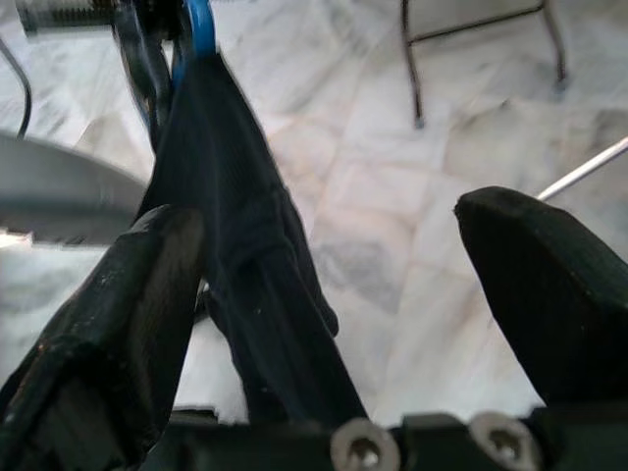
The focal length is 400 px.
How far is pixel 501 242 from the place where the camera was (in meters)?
0.08

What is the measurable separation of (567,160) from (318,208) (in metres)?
0.67

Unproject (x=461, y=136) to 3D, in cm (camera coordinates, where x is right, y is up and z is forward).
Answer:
(41.2, 25.7, 110.9)

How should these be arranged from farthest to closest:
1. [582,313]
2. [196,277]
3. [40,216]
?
[40,216] > [196,277] > [582,313]

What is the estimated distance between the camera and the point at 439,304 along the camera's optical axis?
911 mm

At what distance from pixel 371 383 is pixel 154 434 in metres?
0.85

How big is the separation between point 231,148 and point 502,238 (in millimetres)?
114

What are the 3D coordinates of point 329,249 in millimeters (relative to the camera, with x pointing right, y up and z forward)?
(38, -51, 989)

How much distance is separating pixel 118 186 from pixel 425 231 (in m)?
0.77

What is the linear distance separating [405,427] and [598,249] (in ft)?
0.14

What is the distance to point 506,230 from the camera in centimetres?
8.0

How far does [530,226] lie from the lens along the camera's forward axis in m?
0.07

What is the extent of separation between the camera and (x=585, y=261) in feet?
0.21

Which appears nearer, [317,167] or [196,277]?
[196,277]

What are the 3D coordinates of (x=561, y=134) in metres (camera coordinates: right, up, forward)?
(0.679, 0.258, 1.087)

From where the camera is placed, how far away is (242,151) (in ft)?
0.53

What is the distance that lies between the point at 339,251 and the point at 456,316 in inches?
12.20

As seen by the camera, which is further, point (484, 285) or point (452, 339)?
point (452, 339)

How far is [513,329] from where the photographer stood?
8.2cm

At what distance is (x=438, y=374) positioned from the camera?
849 mm

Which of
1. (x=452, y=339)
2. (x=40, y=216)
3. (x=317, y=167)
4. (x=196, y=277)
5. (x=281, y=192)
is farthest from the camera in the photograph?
(x=317, y=167)

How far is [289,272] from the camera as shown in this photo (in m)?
0.14
